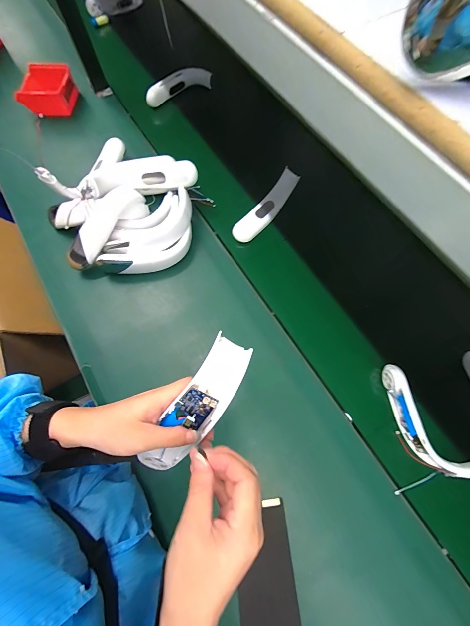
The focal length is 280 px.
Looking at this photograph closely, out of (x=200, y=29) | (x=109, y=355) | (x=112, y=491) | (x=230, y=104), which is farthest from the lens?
(x=200, y=29)

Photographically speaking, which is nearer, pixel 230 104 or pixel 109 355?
pixel 109 355

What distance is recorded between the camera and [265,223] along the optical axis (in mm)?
663

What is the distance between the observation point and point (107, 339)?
0.59 meters

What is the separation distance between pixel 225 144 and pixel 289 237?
22.44 inches

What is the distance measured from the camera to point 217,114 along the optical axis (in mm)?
919

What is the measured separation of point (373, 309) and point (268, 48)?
3.796 feet

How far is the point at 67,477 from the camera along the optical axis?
1.140ft

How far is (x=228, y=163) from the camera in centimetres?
109.2

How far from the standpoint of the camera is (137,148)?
0.91 m

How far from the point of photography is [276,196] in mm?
685

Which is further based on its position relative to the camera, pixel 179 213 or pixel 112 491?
pixel 179 213

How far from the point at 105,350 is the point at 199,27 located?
3.934ft

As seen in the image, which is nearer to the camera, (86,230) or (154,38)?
(86,230)

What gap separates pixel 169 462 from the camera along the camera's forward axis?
0.33 meters

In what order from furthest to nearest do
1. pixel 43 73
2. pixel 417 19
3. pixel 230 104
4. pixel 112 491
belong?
pixel 230 104, pixel 43 73, pixel 112 491, pixel 417 19

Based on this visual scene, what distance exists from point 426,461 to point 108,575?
1.679ft

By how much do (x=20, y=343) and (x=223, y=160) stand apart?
0.91m

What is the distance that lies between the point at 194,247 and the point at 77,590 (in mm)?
561

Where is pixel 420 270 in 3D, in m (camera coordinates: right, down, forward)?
(0.379, -0.086, 0.567)

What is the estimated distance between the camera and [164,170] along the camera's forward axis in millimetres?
641

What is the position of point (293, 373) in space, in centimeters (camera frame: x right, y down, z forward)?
(12.6, 13.1, 60.2)

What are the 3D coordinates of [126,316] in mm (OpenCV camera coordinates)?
(-236, 8, 603)
